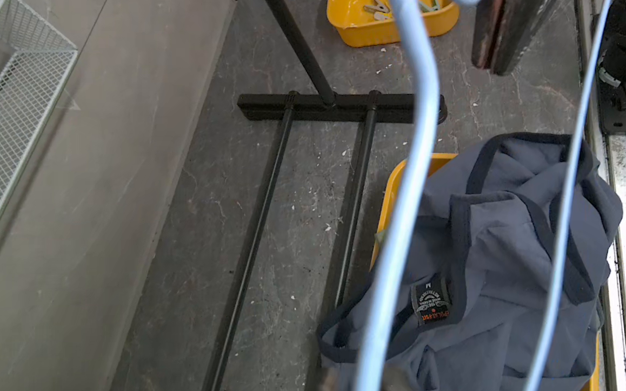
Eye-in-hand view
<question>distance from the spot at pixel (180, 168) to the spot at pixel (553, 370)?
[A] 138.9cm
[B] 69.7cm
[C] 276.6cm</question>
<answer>B</answer>
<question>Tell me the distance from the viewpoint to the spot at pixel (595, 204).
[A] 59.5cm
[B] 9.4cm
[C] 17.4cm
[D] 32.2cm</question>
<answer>D</answer>
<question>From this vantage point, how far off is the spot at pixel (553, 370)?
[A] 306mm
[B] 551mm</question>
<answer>A</answer>
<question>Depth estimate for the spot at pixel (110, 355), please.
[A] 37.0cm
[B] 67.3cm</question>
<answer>B</answer>
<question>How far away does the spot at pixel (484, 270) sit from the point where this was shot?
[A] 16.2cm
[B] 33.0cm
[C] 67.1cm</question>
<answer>B</answer>
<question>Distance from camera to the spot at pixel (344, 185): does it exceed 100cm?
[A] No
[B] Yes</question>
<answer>A</answer>
